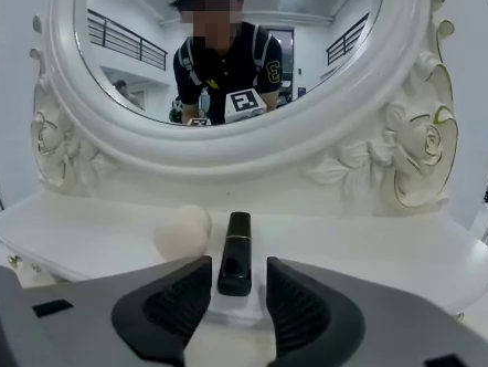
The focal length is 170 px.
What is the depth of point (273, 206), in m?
0.182
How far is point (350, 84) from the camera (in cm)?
11.9
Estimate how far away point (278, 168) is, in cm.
15.7
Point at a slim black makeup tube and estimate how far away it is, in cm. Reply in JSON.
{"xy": [236, 266], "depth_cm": 11.2}
